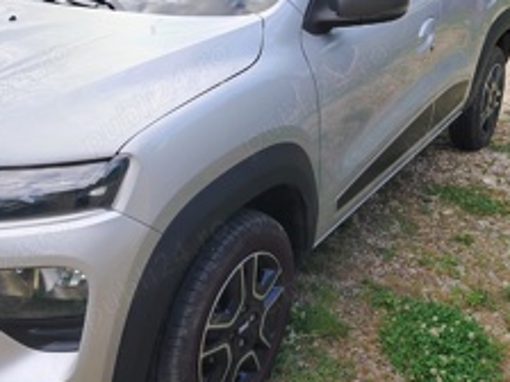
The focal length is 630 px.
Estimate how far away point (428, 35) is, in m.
2.39
